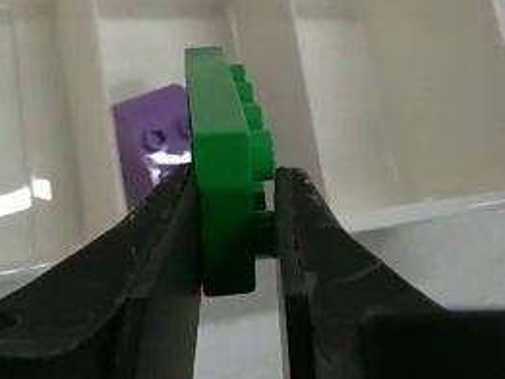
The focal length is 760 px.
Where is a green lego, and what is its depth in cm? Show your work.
Position in the image: (231, 142)
Endpoints: (197, 172), (274, 166)
Size in pixels = sqrt((274 - 197)^2 + (172 - 166)^2) = 77 px
Actual size ≈ 1.4 cm
Distance = focal length * actual size / size in pixels = 760 * 1.4 / 77 = 13.8 cm
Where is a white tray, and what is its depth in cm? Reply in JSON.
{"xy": [2, 2], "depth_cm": 33.4}
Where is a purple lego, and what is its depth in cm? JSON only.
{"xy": [153, 118], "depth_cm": 30.7}
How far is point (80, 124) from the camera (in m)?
0.326
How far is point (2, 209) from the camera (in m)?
0.312
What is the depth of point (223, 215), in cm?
13.1
